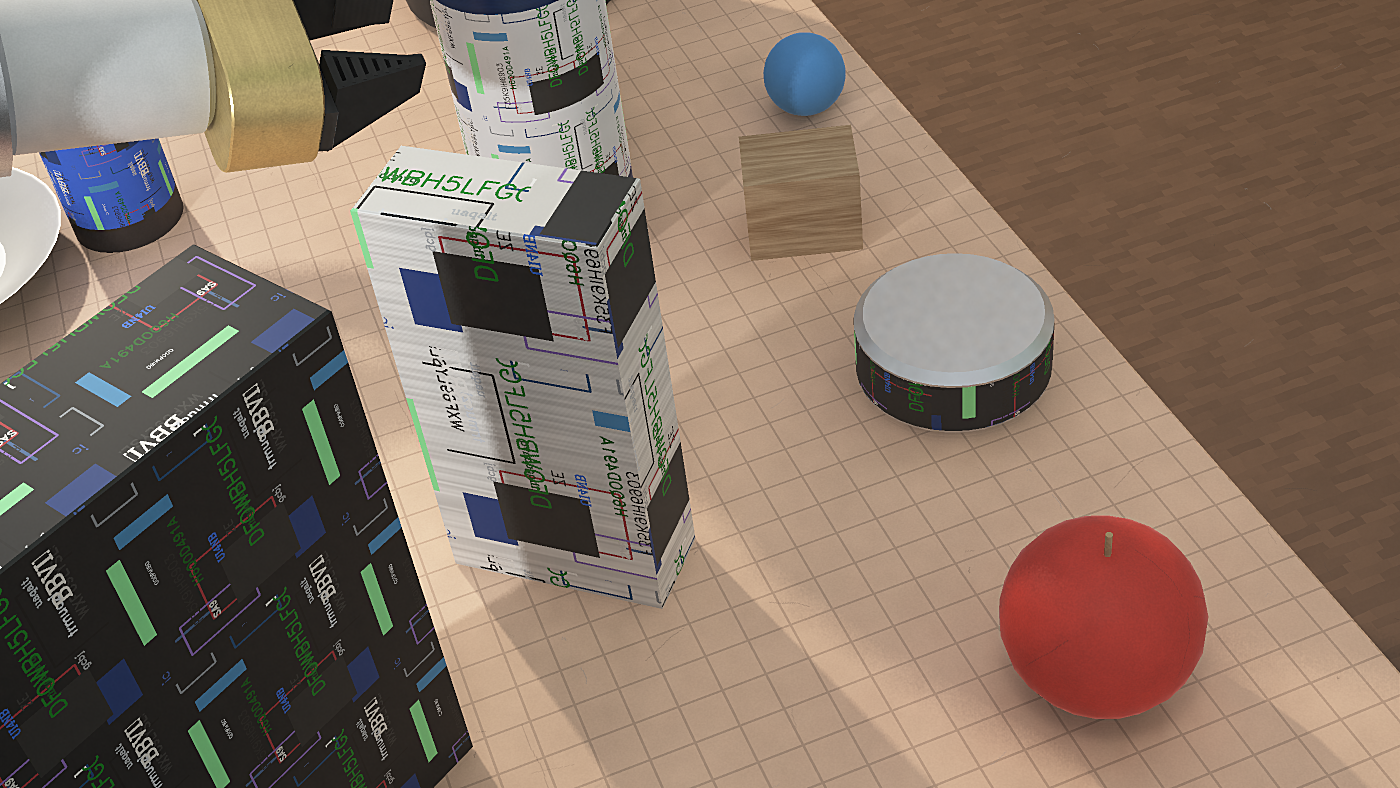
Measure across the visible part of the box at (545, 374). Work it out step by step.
True size ≈ 9.9 cm
Opposite edges: (406, 396), (666, 356)
Size in the image = √((666 − 406)² + (396 − 356)²) = 263 px
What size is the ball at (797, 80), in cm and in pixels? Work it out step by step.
True size ≈ 4.2 cm
Opposite edges: (775, 103), (833, 44)
Size in the image = √((833 − 775)² + (103 − 44)²) = 83 px
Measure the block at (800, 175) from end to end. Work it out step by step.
True size ≈ 5.9 cm
Opposite edges: (796, 130), (809, 254)
Size in the image = √((809 − 796)² + (254 − 130)²) = 125 px
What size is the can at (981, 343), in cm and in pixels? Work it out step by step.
True size ≈ 8.2 cm
Opposite edges: (855, 343), (1053, 343)
Size in the image = 1053 − 855 = 198 px
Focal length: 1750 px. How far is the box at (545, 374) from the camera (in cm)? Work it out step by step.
Distance from the camera = focal length × true size ÷ size in the image = 1750 × 9.9 ÷ 263 = 65.9 cm
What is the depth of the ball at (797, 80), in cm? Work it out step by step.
Distance from the camera = focal length × true size ÷ size in the image = 1750 × 4.2 ÷ 83 = 88.6 cm
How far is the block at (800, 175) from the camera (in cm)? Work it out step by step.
Distance from the camera = focal length × true size ÷ size in the image = 1750 × 5.9 ÷ 125 = 82.6 cm
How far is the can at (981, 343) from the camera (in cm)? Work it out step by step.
Distance from the camera = focal length × true size ÷ size in the image = 1750 × 8.2 ÷ 198 = 72.5 cm
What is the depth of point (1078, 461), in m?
0.723
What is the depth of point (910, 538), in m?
0.702
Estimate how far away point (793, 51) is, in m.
0.893
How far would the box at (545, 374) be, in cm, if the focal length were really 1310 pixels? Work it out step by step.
Distance from the camera = focal length × true size ÷ size in the image = 1310 × 9.9 ÷ 263 = 49.3 cm
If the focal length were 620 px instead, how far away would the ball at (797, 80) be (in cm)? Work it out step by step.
Distance from the camera = focal length × true size ÷ size in the image = 620 × 4.2 ÷ 83 = 31.4 cm
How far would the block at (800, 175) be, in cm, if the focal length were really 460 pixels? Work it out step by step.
Distance from the camera = focal length × true size ÷ size in the image = 460 × 5.9 ÷ 125 = 21.7 cm
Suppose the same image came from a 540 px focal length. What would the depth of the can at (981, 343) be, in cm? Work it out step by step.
Distance from the camera = focal length × true size ÷ size in the image = 540 × 8.2 ÷ 198 = 22.4 cm
